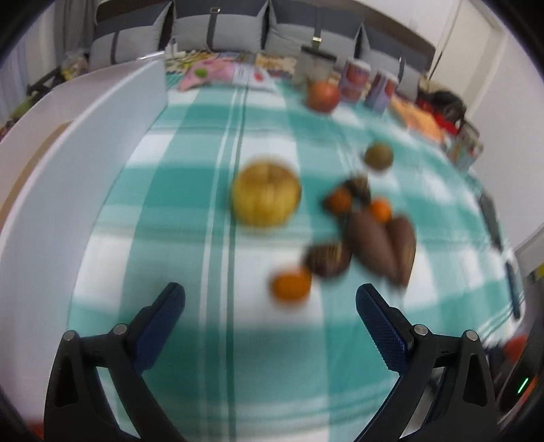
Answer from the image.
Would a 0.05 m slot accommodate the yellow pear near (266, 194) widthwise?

No.

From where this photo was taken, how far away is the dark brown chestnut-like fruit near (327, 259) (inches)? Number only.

6.8

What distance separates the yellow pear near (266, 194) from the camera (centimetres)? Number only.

16.4

